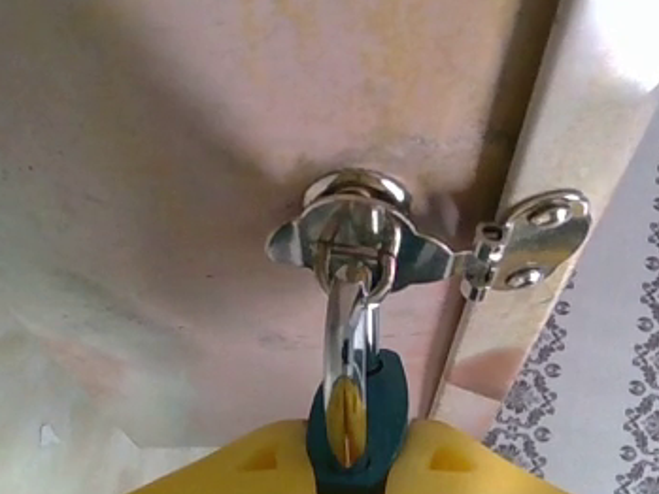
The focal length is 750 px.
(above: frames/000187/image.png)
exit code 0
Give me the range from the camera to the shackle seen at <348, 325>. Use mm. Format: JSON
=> {"answer_mm": 85}
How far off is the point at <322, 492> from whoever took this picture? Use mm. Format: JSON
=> {"answer_mm": 78}
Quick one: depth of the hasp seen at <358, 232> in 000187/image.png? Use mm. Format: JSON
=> {"answer_mm": 87}
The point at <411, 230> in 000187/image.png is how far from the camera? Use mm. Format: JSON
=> {"answer_mm": 88}
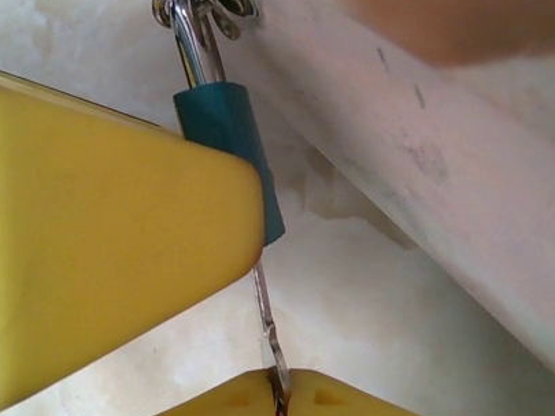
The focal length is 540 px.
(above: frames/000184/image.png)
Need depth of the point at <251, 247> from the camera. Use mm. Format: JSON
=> {"answer_mm": 72}
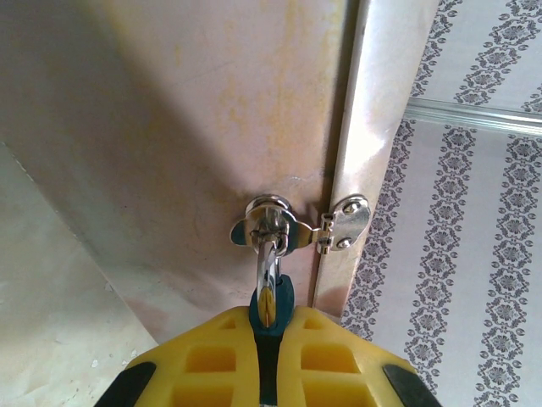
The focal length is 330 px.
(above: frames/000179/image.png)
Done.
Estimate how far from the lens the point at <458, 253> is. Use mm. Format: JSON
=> {"answer_mm": 700}
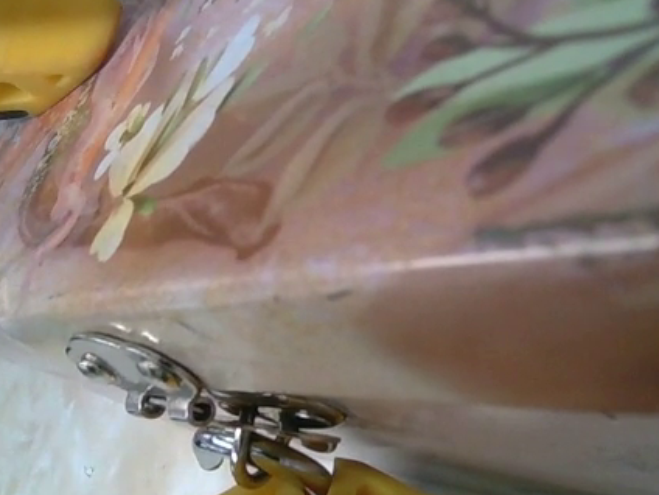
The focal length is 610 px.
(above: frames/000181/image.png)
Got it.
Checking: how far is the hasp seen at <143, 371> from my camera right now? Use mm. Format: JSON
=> {"answer_mm": 81}
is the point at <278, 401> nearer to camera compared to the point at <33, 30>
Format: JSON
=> {"answer": true}
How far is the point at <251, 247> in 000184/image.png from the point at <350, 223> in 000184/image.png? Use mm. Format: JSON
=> {"answer_mm": 86}
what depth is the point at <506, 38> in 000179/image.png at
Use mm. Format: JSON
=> {"answer_mm": 581}
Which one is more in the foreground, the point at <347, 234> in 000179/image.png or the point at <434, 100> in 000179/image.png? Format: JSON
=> {"answer": "point at <347, 234> in 000179/image.png"}
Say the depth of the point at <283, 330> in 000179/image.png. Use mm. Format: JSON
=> {"answer_mm": 77}
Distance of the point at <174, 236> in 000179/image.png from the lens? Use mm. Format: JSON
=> {"answer_mm": 106}
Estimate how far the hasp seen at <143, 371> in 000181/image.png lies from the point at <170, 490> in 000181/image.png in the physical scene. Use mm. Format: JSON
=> {"answer_mm": 112}
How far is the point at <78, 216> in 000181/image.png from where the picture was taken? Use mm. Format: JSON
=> {"answer_mm": 88}
